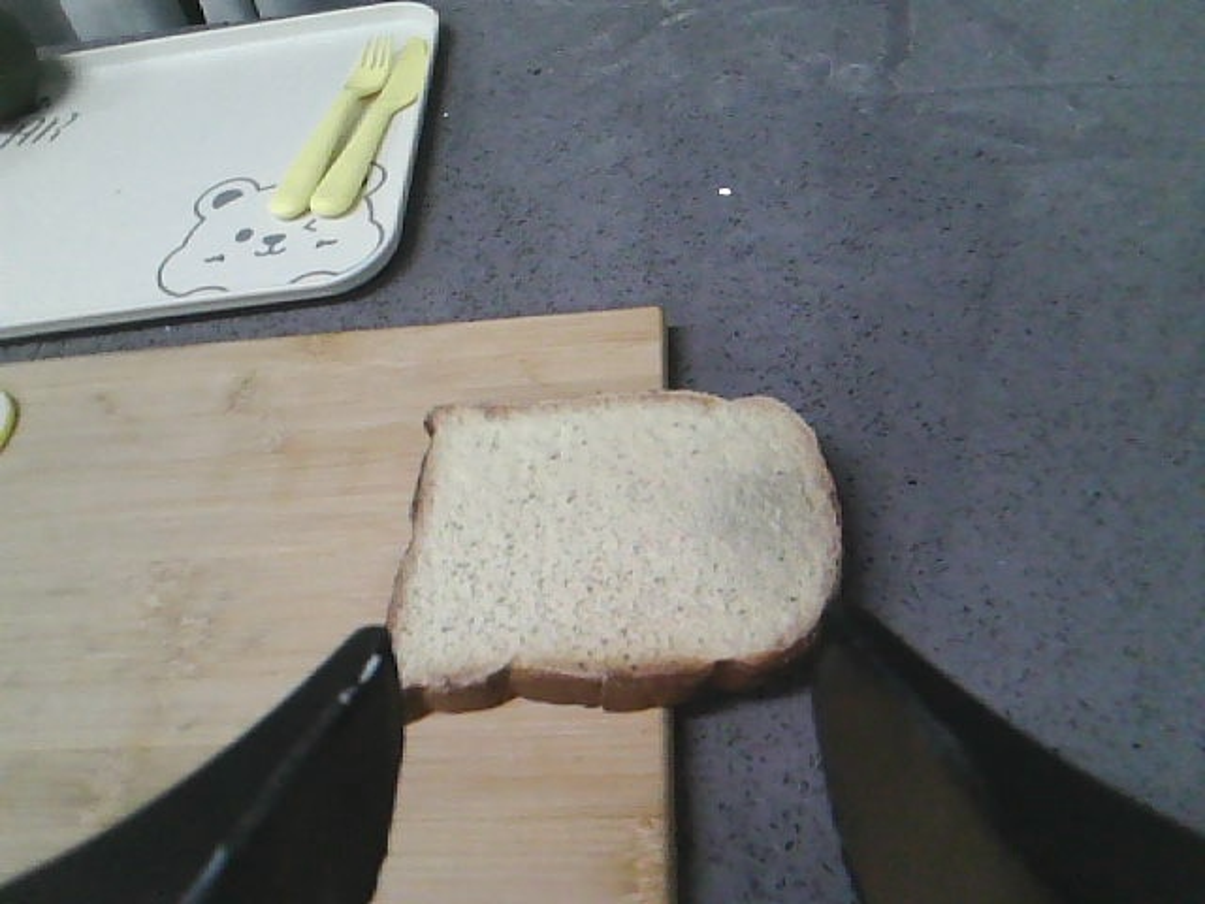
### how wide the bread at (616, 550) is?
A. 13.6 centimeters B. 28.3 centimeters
A

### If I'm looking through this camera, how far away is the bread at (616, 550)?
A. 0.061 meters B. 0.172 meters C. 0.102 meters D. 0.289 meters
D

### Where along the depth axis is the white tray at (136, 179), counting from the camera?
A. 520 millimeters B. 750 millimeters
A

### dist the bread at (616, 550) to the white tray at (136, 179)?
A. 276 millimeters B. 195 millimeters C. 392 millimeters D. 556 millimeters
C

